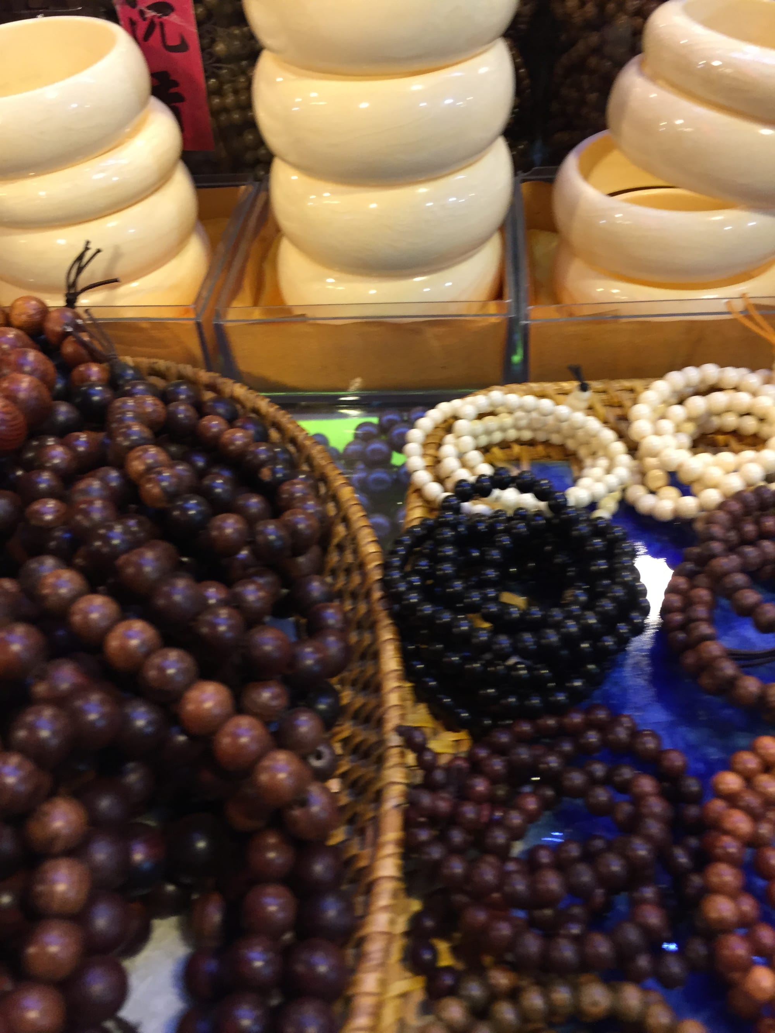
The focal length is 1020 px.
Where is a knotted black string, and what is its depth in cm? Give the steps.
Location: (79, 273)
Endpoints: (68, 308), (96, 248)
Apparent size = √((96 − 68)² + (308 − 248)²) = 66 px
True size ≈ 2.2 cm
Depth = focal length × true size / apparent size = 1020 × 2.2 / 66 = 34.0 cm
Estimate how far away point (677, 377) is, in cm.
35.7
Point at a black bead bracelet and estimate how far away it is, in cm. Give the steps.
Location: (498, 630)
Endpoints: (403, 643), (632, 562)
Apparent size = √((632 − 403)² + (643 − 562)²) = 243 px
True size ≈ 7.0 cm
Depth = focal length × true size / apparent size = 1020 × 7.0 / 243 = 29.4 cm
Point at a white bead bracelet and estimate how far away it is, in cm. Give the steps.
Location: (520, 429)
Endpoints: (406, 441), (631, 458)
Apparent size = √((631 − 406)² + (458 − 441)²) = 226 px
True size ≈ 7.9 cm
Depth = focal length × true size / apparent size = 1020 × 7.9 / 226 = 35.7 cm
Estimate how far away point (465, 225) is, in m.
0.337
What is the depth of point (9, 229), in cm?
34.6
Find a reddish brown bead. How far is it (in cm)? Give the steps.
Location: (57, 825)
Endpoints: (29, 844), (84, 808)
Apparent size = √((84 − 29)² + (844 − 808)²) = 66 px
True size ≈ 1.4 cm
Depth = focal length × true size / apparent size = 1020 × 1.4 / 66 = 21.6 cm
